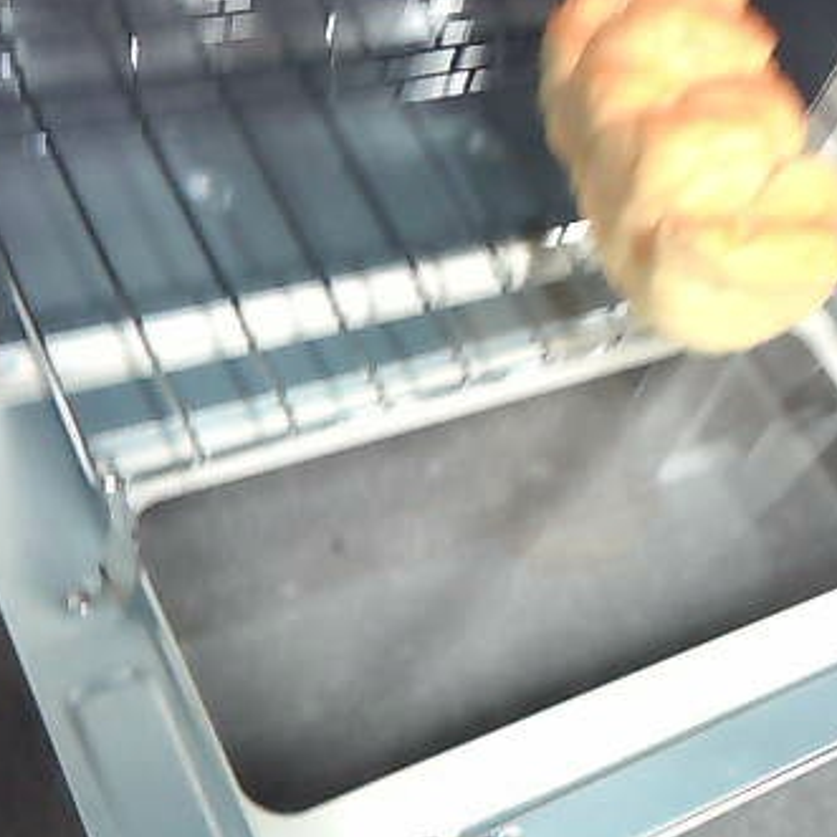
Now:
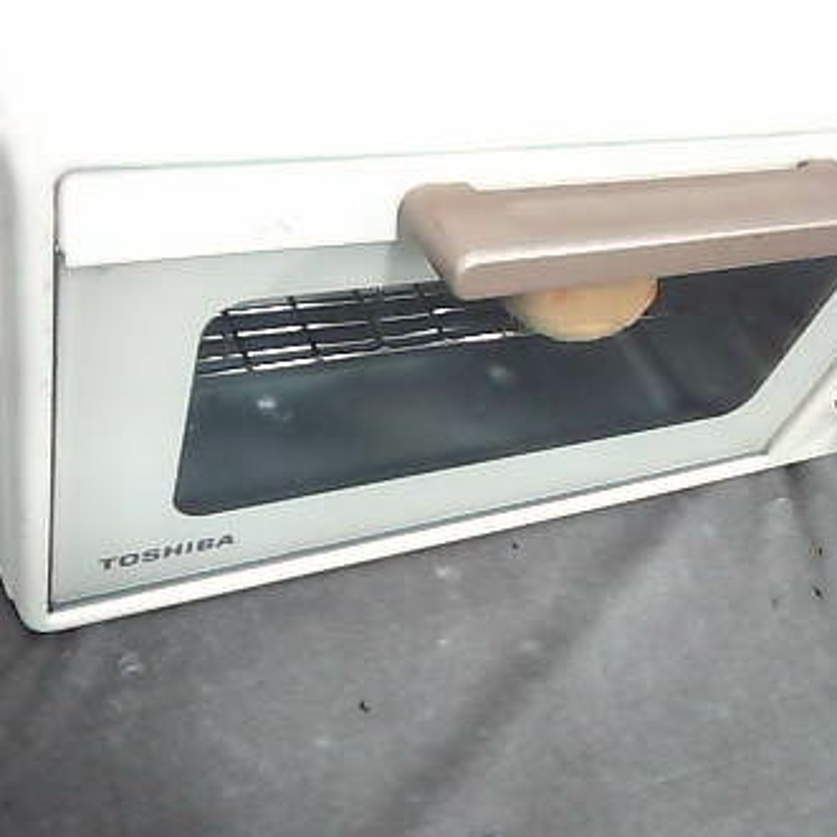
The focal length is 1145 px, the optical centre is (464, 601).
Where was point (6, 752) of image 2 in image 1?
out of view
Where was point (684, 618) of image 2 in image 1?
[720, 431]
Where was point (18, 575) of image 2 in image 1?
out of view
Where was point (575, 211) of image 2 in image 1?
out of view
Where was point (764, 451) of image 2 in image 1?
hidden
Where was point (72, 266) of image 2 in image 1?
out of view
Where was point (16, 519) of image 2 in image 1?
out of view
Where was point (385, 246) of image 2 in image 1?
out of view
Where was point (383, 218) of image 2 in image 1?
out of view
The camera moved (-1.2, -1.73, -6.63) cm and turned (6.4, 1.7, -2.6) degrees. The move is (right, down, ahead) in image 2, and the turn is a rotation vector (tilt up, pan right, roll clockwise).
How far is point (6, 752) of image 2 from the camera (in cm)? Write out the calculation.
In image 1: out of view, so can't triangulate
Depth by eye ≈ 35.5 cm
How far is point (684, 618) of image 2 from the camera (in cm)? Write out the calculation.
In image 1: (720, 431)
Lens distortion: small
Without the rotation = (720, 431) rotated by (-6.4, -1.7, 2.6) degrees = (687, 572)
Parallax in y = 572 − 618 = -46 px
Pixels from centre = 572 − 601 = -29 px
Depth = (focal length × move down − pixels from centre × move ahead) ÷ parallax = (1145 × (-1.73) − (-29) × (-6.63)) ÷ (-46) = (-1980.85 − 192.27) ÷ (-46) = -2173.12 ÷ (-46) = 47.2 cm
